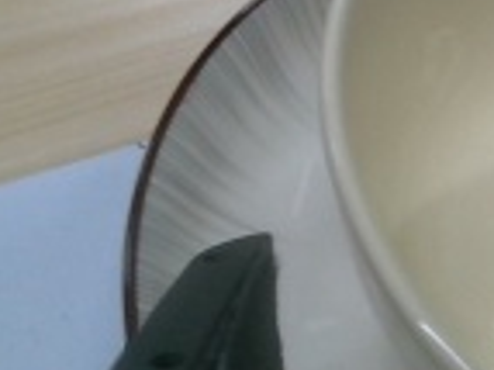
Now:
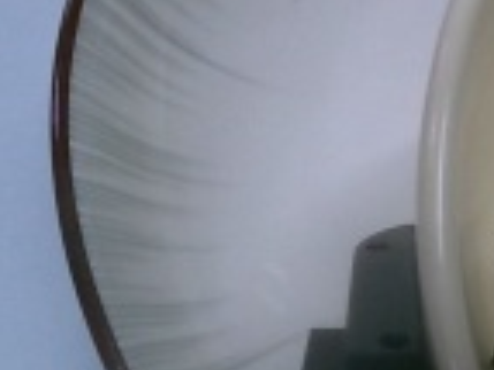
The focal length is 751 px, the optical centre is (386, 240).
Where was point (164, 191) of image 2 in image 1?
hidden
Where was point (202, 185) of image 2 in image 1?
hidden
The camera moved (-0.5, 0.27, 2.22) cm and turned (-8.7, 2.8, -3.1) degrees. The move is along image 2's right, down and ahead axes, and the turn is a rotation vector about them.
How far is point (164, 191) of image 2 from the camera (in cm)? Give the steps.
Match in image 1: hidden, so can't triangulate
Estimated depth: about 11.3 cm
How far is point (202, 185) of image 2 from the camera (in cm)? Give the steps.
Match in image 1: hidden, so can't triangulate
Estimated depth: about 11.9 cm
